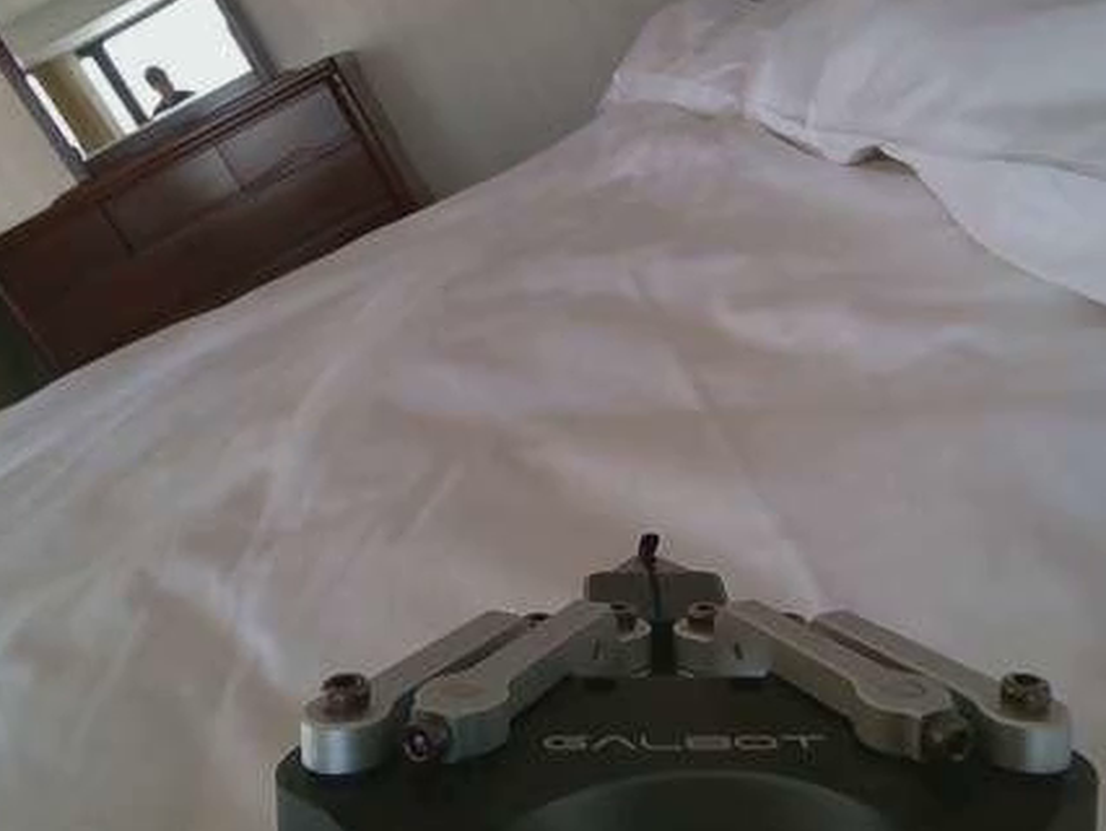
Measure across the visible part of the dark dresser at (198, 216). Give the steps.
Real size ≈ 117.8 cm
Edges: (10, 311), (386, 123)
Size in pixels = √((386 − 10)² + (311 − 123)²) = 420 px
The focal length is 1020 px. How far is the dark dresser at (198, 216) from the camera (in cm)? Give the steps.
Distance = focal length × real size / size in pixels = 1020 × 117.8 / 420 = 286.1 cm
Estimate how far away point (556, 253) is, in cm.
76.1
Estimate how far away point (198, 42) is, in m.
3.097
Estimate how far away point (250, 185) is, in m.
2.820
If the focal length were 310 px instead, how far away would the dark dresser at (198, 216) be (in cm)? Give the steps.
Distance = focal length × real size / size in pixels = 310 × 117.8 / 420 = 86.9 cm
